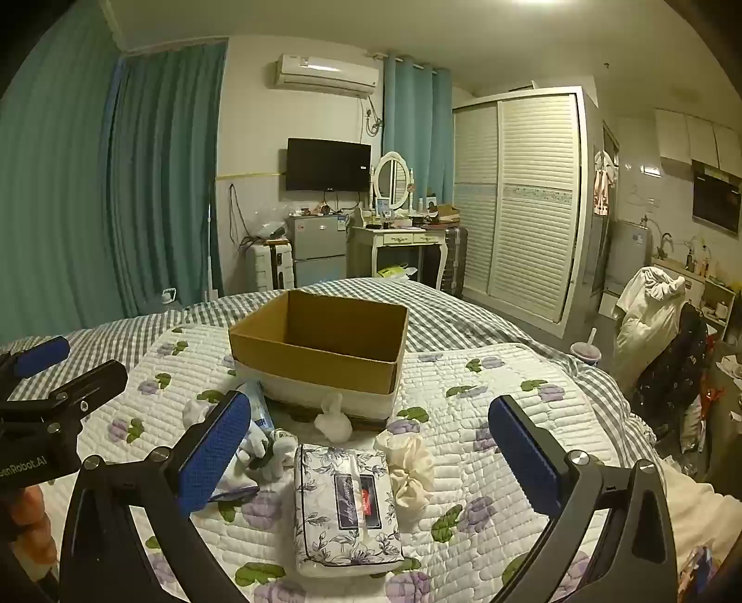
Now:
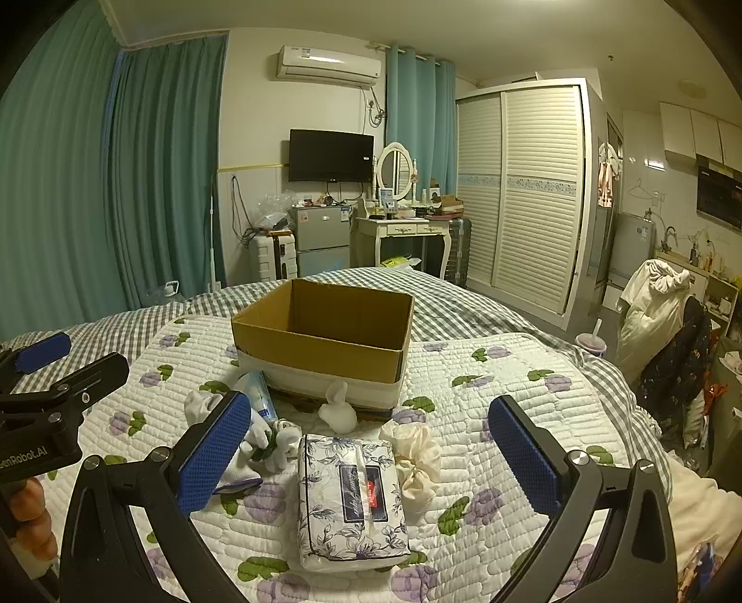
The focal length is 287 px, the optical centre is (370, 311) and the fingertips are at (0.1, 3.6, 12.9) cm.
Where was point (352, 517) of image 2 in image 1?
[346, 524]
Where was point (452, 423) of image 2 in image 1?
[445, 433]
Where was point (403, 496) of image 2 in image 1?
[396, 504]
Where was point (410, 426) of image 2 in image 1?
[404, 436]
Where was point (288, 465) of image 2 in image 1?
[284, 474]
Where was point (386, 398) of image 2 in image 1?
[380, 408]
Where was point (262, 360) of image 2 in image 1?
[259, 371]
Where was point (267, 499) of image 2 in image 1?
[264, 506]
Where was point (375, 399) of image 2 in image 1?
[370, 409]
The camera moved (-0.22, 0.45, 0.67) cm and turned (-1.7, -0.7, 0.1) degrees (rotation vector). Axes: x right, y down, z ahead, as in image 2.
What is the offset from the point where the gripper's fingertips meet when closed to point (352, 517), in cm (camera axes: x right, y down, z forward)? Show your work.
In image 1: (346, 524)
Lens distortion: too large to triangulate
Estimated depth: about 17.1 cm
Right of the camera: about -1.4 cm
Down from the camera: about 15.2 cm
From the fingertips = (right, down, depth) - fingertips = (-1.4, 15.2, 17.1) - (0.1, 3.6, 12.9) = (-1.5, 11.6, 4.2) cm
Between the fingers? no
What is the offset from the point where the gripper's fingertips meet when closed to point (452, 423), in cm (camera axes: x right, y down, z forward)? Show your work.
In image 1: (445, 433)
Lens distortion: small
With the camera's turn undone = (445, 433) rotated by (1.7, 0.7, -0.1) degrees = (448, 423)
Parallax in x = 448 - 452 = -4 px, too small to triangulate
Estimated depth: about 31.2 cm
Right of the camera: about 9.7 cm
Down from the camera: about 13.3 cm
From the fingertips = (right, down, depth) - fingertips = (9.7, 13.3, 31.2) - (0.1, 3.6, 12.9) = (9.6, 9.7, 18.3) cm
Between the fingers? no
